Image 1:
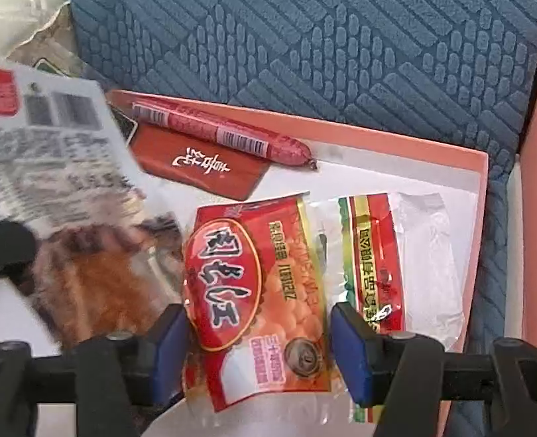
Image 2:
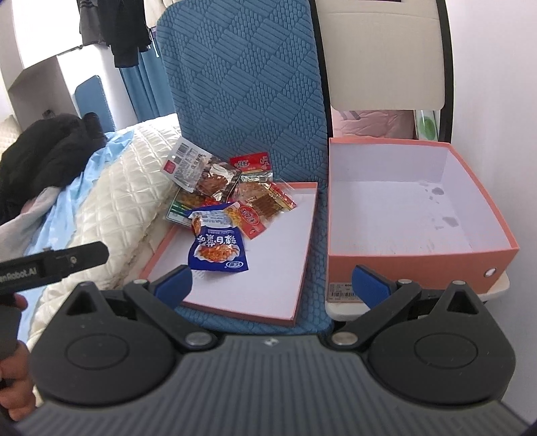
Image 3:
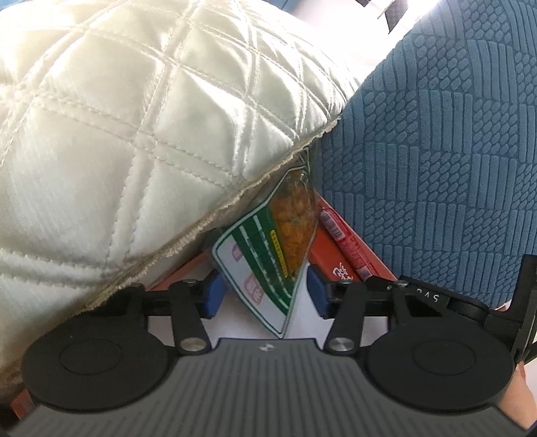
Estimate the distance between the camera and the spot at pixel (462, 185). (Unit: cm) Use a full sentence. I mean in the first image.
The image puts the spot at pixel (462, 185) at a depth of 31.6 cm.
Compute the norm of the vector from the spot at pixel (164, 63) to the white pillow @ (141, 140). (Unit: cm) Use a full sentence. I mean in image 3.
distance from the spot at pixel (164, 63) to the white pillow @ (141, 140) is roughly 4.4 cm
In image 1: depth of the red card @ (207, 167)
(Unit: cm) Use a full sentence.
The z-distance from the camera to the red card @ (207, 167) is 34.4 cm.
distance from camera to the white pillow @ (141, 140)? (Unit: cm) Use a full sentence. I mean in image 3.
The range from the camera to the white pillow @ (141, 140) is 7.8 cm.
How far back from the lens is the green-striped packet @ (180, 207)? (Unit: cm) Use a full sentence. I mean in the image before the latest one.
The z-distance from the camera to the green-striped packet @ (180, 207) is 54.7 cm.
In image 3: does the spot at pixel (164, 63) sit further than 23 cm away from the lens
no
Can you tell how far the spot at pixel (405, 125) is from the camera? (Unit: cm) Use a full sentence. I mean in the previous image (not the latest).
The spot at pixel (405, 125) has a depth from the camera of 97.8 cm.
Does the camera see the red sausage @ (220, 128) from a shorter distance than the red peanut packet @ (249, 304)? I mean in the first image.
no
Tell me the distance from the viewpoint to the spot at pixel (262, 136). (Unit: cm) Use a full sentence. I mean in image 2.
The camera's distance to the spot at pixel (262, 136) comes out to 55.6 cm.
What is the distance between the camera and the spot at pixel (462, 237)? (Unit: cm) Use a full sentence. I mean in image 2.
The camera sees the spot at pixel (462, 237) at a depth of 38.5 cm.
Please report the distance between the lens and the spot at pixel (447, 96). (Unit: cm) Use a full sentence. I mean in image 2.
Judging by eye, the spot at pixel (447, 96) is 42.5 cm from the camera.
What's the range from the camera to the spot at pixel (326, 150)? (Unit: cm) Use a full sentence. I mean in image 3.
The image puts the spot at pixel (326, 150) at a depth of 25.5 cm.
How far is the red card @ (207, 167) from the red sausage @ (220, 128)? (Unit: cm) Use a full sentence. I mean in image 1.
The estimated distance from the red sausage @ (220, 128) to the red card @ (207, 167) is 3.0 cm.
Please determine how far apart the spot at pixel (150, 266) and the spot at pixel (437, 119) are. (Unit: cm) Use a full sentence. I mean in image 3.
The real-world distance between the spot at pixel (150, 266) and the spot at pixel (437, 119) is approximately 26.6 cm.
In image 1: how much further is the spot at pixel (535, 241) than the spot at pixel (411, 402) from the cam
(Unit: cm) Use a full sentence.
The camera's distance to the spot at pixel (535, 241) is greater than its distance to the spot at pixel (411, 402) by 18.2 cm.
